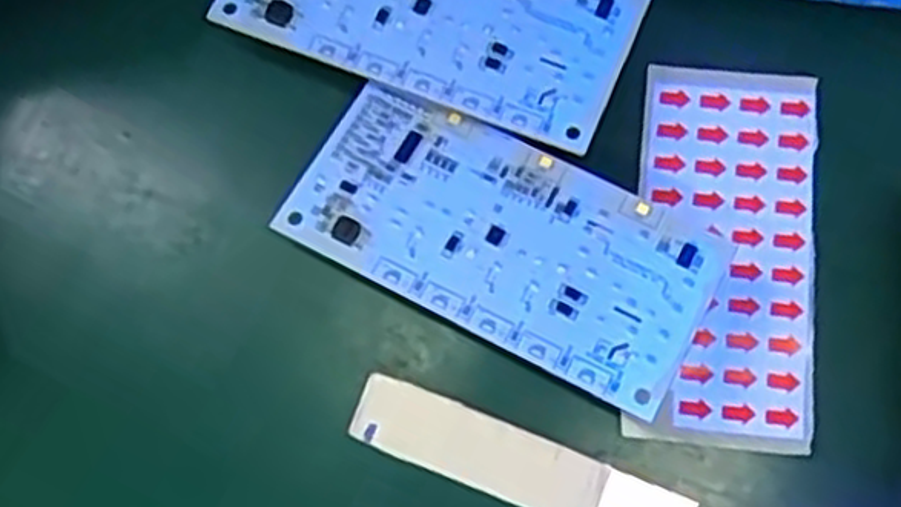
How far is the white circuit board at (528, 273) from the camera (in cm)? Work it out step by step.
Opposite edges: (324, 144), (693, 334)
True span ≈ 11.3 cm
Apparent span = √((693 - 324)² + (334 - 144)²) = 415 px
Focal length ≈ 1040 px
Distance from the camera = focal length · true span / apparent span = 1040 · 11.3 / 415 = 28.3 cm
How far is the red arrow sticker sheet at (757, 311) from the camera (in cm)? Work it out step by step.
Opposite edges: (740, 71), (712, 446)
True span ≈ 10.9 cm
Apparent span = √((740 - 712)² + (446 - 71)²) = 376 px
Distance from the camera = focal length · true span / apparent span = 1040 · 10.9 / 376 = 30.1 cm
